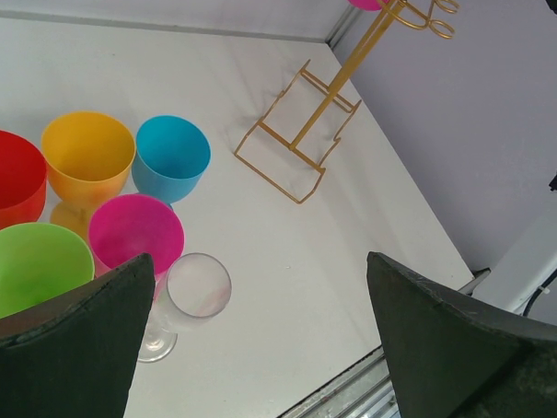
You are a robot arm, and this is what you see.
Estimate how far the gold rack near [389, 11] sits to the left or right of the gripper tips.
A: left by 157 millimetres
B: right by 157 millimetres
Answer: B
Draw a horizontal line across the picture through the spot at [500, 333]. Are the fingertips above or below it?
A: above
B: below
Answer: A
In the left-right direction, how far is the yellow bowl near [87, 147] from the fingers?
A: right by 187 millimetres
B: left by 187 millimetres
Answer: B
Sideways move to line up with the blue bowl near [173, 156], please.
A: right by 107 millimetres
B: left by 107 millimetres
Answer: B
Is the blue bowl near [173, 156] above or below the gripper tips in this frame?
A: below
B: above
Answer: B
